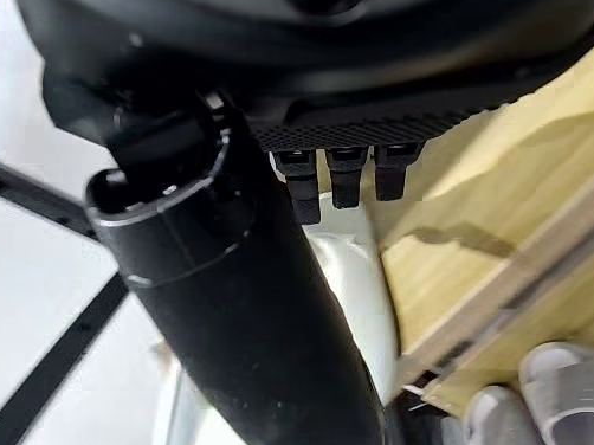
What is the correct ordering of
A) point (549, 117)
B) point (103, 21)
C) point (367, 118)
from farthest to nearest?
point (549, 117) > point (367, 118) > point (103, 21)

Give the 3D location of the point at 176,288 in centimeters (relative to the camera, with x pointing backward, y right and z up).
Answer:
(-6.2, -2.1, -1.1)

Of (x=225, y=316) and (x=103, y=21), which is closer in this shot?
(x=103, y=21)

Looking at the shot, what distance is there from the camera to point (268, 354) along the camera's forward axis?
7.0cm

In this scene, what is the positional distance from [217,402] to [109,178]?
0.166 ft

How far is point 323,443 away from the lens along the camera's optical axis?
8.2cm

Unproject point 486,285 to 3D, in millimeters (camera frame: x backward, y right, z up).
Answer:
(-165, 90, -30)

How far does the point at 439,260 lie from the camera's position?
0.668 feet

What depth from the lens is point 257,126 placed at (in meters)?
0.068

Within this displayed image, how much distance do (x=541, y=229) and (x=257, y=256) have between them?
0.147 metres

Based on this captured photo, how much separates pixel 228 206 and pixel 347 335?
4.2cm

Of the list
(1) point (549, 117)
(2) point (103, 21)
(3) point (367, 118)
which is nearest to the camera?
(2) point (103, 21)

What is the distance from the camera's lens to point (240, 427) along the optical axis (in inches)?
3.11

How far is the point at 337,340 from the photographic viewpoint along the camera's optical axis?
77 mm

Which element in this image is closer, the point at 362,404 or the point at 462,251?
the point at 362,404

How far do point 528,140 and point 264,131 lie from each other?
6.96 inches

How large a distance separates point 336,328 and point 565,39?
6.4 centimetres

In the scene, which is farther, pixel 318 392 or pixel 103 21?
pixel 318 392

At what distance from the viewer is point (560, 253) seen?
150mm

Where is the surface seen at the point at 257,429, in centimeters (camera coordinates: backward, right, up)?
(-7.9, -0.9, -4.6)

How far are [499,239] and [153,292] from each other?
0.548ft

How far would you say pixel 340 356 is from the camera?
78 mm

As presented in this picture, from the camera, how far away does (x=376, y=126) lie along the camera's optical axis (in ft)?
0.229
